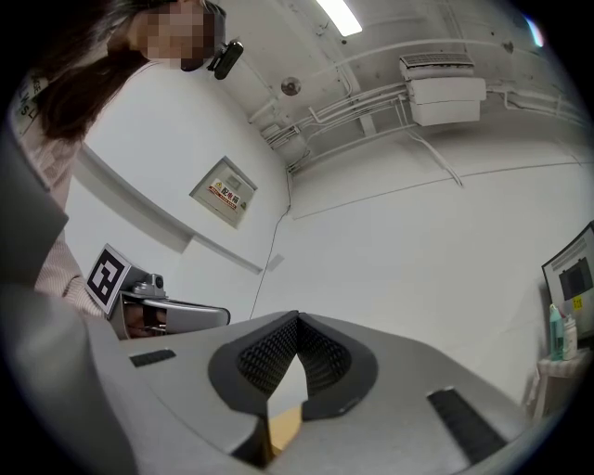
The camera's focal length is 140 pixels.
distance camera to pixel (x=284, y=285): 117 centimetres
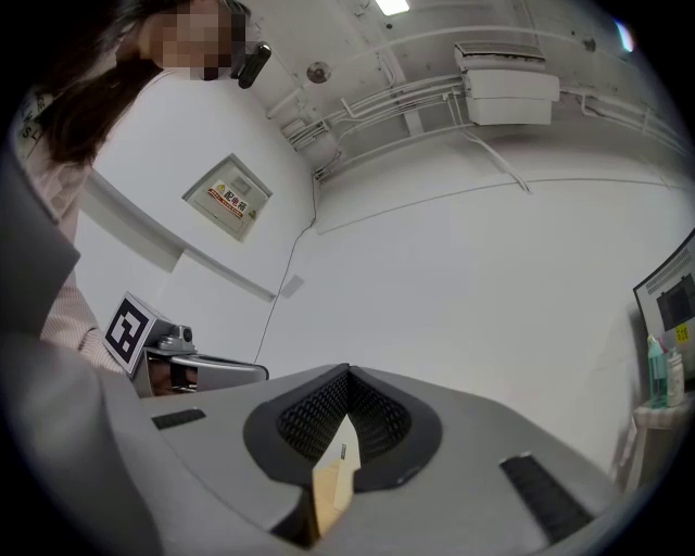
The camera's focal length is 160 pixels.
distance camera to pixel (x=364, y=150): 156 centimetres
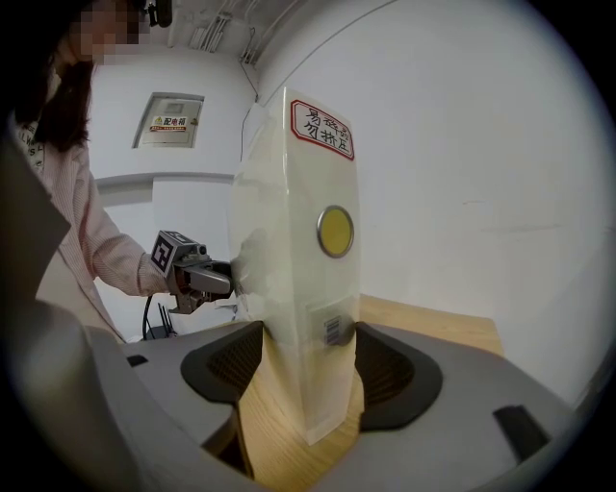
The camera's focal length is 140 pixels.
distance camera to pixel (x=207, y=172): 84 centimetres
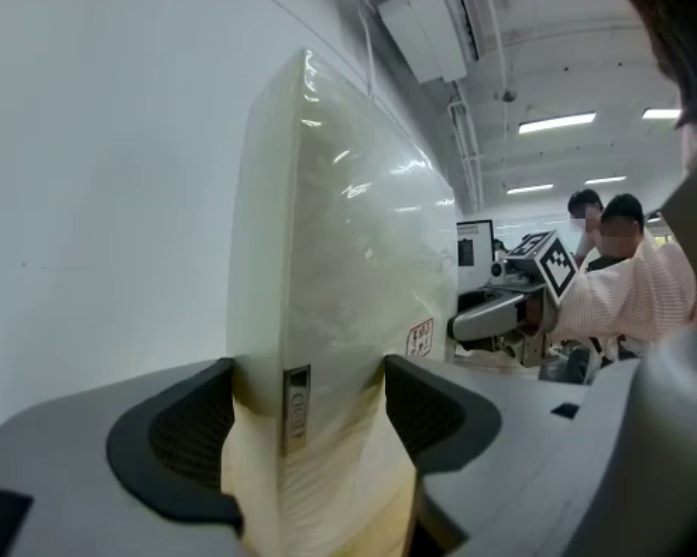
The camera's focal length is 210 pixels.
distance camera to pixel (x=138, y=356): 27 centimetres
